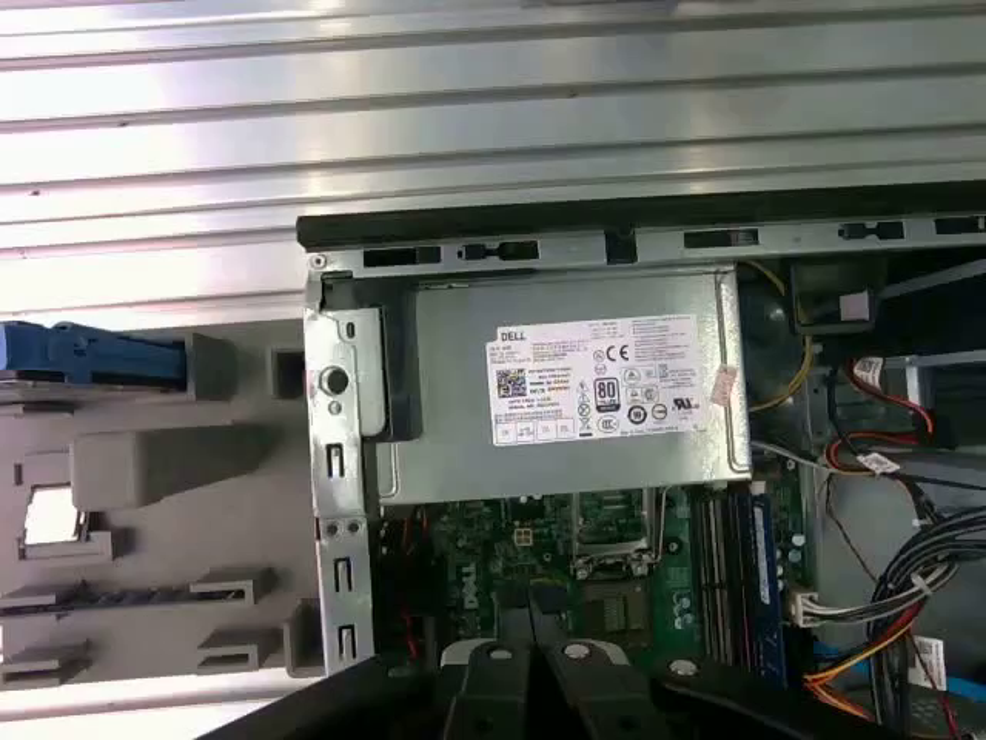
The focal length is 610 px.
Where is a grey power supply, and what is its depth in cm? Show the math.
Pixel: (570, 401)
Endpoints: (421, 394), (719, 372)
Apparent size = sqrt((719 - 421)^2 + (394 - 372)^2) = 299 px
True size ≈ 10.8 cm
Depth = focal length * true size / apparent size = 610 * 10.8 / 299 = 22.0 cm
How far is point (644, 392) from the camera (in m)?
0.22
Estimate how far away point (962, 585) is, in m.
0.38
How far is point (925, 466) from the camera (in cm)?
30.3
